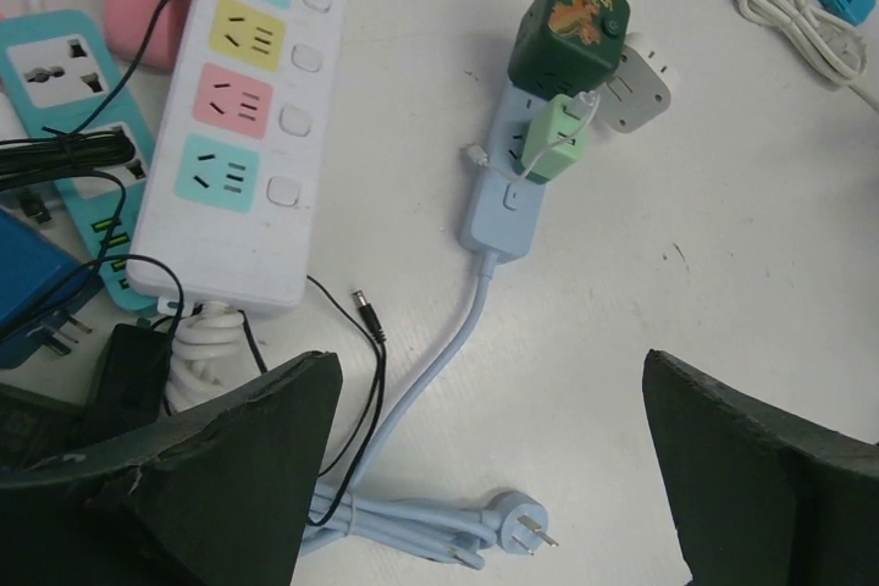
Would a robot be mistaken if it reported that the pale green plug adapter appears left of the light blue socket block at pixel column 9, row 33 in the camera image? Answer: yes
After swapping the pale green plug adapter with the light blue socket block at pixel column 9, row 33, is the pale green plug adapter on the right or left side of the light blue socket block at pixel column 9, row 33, as seen by the camera? Answer: left
If paint floods the photo upward from the bottom, does the pale green plug adapter stay clear of it longer than the light blue socket block at pixel column 9, row 33? Answer: no
